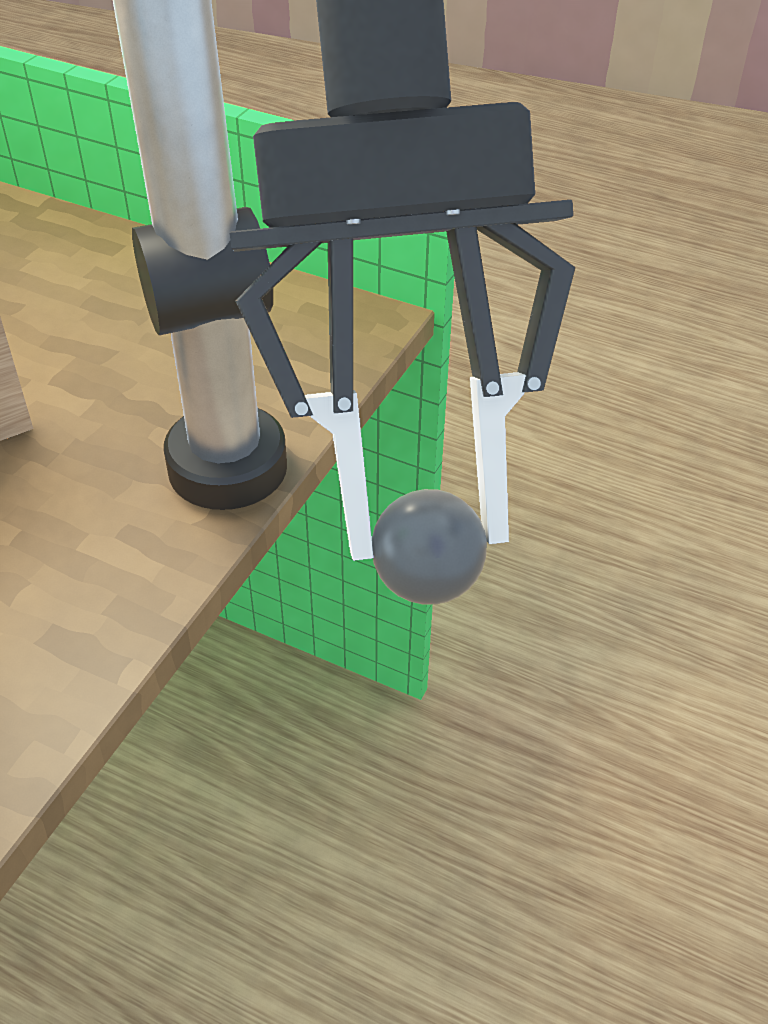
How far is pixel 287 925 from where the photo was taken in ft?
4.23

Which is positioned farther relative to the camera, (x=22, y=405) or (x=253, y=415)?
(x=22, y=405)

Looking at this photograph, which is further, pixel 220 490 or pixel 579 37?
pixel 579 37

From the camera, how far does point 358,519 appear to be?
39.5 centimetres

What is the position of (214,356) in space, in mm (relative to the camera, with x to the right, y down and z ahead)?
(-119, -109, 774)

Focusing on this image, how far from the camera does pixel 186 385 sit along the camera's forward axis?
2.629ft

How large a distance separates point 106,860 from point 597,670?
0.70 meters

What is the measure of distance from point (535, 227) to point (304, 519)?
123.1 centimetres

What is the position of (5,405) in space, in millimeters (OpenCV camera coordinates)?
(-307, -86, 890)

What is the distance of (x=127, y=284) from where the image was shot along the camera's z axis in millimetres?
1070

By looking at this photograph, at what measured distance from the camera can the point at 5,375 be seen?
34.36 inches

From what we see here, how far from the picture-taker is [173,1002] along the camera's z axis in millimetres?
1227

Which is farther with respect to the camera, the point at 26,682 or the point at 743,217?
the point at 743,217

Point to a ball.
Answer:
(429, 547)

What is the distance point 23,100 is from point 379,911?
0.98m

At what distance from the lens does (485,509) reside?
402 millimetres

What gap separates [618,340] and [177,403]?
4.264 ft

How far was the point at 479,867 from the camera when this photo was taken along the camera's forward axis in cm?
134.0
